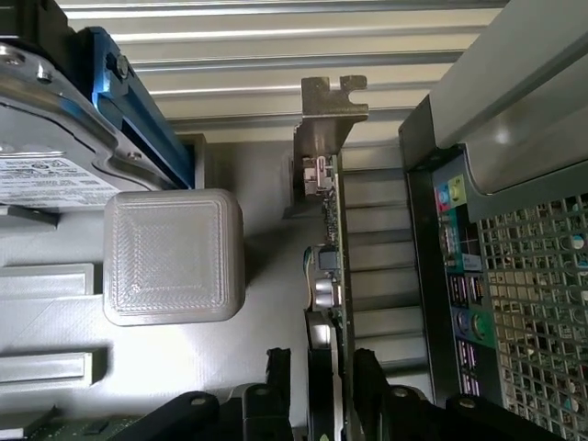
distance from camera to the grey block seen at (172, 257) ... 74mm
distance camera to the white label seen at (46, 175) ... 135mm
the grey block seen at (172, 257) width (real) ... 29mm
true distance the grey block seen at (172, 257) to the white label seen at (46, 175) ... 95mm
